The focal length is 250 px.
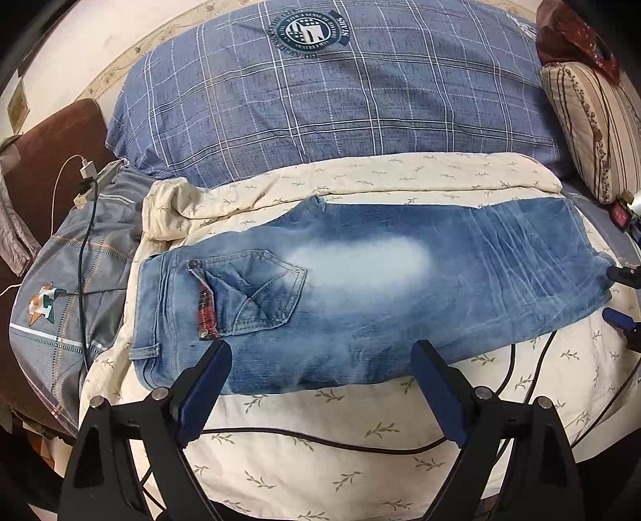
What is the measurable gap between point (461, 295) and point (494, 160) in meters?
0.347

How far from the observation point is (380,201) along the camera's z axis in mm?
336

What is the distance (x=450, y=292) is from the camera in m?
0.213

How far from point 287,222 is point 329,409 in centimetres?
22.7

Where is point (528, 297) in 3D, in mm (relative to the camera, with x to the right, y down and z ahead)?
(215, 23, 185)

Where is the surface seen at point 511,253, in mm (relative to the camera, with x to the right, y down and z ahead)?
(217, -25, 215)

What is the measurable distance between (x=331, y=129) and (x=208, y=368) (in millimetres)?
451

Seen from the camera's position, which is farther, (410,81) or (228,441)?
(410,81)

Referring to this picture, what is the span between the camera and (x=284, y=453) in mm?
163

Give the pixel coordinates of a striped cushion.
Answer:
(593,128)

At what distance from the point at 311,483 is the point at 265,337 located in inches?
5.25

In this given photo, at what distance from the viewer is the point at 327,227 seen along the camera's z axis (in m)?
0.292

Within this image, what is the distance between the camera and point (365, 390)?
0.608ft

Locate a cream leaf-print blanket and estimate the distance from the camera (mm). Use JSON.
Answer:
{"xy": [320, 417], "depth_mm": 179}

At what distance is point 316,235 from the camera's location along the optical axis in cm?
28.5

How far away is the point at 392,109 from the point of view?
1.225ft

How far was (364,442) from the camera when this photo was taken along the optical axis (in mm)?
160

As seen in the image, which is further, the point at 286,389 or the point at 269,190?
the point at 269,190

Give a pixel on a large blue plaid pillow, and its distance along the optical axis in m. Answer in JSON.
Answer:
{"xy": [328, 100], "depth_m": 0.376}

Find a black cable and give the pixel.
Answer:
(320, 441)

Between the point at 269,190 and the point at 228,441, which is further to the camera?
the point at 269,190
